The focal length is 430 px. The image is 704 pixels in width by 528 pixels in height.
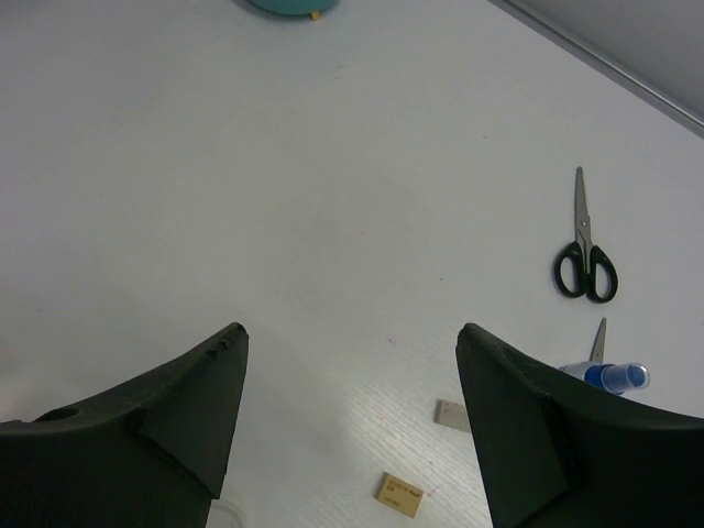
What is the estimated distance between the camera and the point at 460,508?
354 mm

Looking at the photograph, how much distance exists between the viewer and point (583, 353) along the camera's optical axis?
40.9cm

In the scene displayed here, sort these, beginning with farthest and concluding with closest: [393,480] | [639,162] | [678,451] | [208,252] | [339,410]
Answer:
1. [639,162]
2. [208,252]
3. [339,410]
4. [393,480]
5. [678,451]

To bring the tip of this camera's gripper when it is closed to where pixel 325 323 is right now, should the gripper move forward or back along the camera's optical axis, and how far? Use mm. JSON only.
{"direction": "forward", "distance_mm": 245}

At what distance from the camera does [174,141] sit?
0.439 meters

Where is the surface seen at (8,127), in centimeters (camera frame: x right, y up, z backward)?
(-34.8, 13.9, -42.6)

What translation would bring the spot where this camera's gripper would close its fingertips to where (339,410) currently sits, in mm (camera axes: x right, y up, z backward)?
(-13, -100, -221)

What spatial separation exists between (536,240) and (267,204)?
275 mm

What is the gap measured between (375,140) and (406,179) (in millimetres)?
57

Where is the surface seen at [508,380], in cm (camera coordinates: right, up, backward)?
(3.5, -2.6, -9.9)

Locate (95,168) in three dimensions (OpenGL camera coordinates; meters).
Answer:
(-0.257, 0.096, -0.421)

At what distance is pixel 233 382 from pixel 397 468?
0.274m

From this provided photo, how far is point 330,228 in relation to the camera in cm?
42.5

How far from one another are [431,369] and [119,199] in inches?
13.21

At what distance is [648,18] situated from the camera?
0.524 m

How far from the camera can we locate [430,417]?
376mm

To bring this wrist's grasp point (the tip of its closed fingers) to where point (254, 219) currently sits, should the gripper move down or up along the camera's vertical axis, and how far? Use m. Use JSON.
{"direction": "up", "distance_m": 0.069}

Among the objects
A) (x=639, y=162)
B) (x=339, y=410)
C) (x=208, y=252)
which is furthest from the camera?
(x=639, y=162)

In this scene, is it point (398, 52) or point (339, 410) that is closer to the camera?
point (339, 410)

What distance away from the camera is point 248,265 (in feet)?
1.326

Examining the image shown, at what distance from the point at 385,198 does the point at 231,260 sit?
0.164 m

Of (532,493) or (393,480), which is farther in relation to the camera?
(393,480)

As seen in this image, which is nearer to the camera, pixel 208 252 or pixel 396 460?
pixel 396 460

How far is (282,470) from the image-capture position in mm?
350

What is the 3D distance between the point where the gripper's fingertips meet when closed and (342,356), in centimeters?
24.4

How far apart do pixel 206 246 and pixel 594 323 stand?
38.2 centimetres

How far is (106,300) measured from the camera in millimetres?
381
